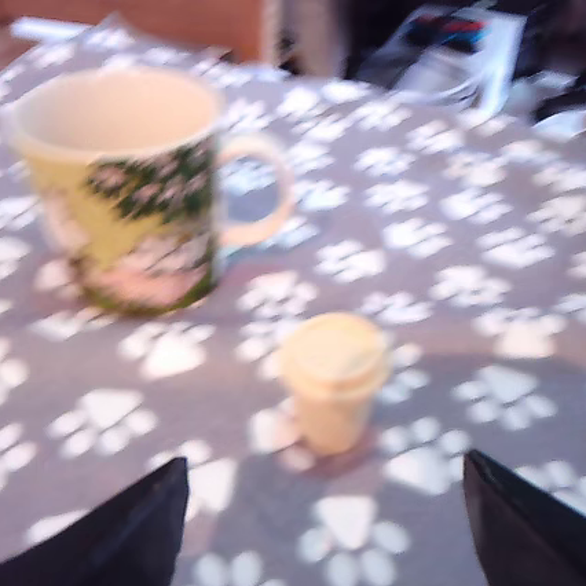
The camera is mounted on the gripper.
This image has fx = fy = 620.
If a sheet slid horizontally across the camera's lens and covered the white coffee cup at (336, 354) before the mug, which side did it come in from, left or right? Right
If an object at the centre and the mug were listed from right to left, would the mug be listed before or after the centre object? After
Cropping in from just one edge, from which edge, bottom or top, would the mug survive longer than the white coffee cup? Bottom
